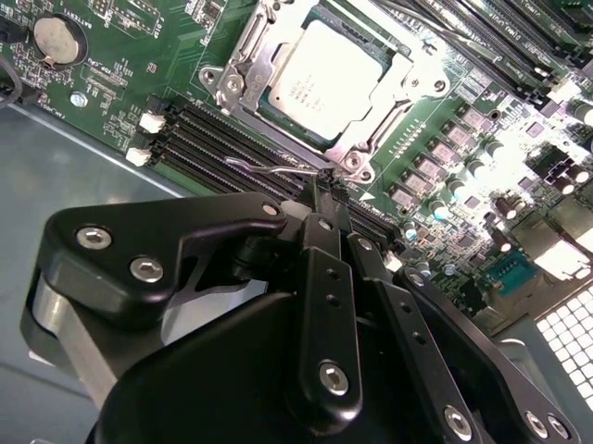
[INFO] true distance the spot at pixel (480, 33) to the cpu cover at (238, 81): 0.109 m
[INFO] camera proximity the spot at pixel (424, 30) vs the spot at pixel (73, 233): the spot at pixel (73, 233)
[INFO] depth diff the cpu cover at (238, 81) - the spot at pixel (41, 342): 0.093 m
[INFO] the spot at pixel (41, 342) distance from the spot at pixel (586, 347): 0.215 m
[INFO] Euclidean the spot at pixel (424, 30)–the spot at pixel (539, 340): 0.166 m
